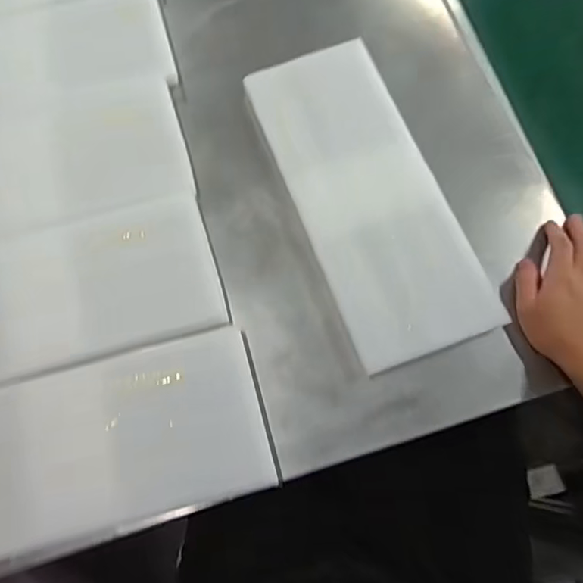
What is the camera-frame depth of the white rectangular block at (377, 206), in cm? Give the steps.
Edges: (309, 53), (437, 351)
Physical span across the line of sight ≈ 36.9 cm
Apparent span = √((437 - 309)² + (351 - 53)²) = 324 px
Focal length ≈ 510 px
Distance = focal length · physical span / apparent span = 510 · 36.9 / 324 = 58.1 cm
